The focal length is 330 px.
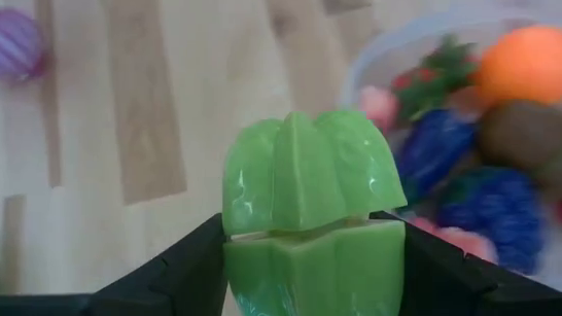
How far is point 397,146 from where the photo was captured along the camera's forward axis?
21.5cm

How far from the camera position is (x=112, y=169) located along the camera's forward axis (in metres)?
0.236

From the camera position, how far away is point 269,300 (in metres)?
0.088

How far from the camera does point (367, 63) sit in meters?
0.215

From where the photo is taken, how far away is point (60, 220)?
0.225 meters

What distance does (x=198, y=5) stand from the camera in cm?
27.8

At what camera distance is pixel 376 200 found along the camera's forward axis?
0.275 ft

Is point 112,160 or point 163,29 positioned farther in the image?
point 163,29

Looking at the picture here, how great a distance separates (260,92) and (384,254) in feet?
0.621

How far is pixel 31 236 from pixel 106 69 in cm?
13.5

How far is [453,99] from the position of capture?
0.700 feet

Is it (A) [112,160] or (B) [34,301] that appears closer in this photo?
(B) [34,301]

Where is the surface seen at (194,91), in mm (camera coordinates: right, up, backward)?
(-67, 51, -253)

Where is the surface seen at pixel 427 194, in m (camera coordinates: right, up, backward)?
(0.086, -0.021, -0.199)

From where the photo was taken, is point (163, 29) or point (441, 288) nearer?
point (441, 288)

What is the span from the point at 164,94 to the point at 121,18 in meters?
0.084

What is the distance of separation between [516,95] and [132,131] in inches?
10.07
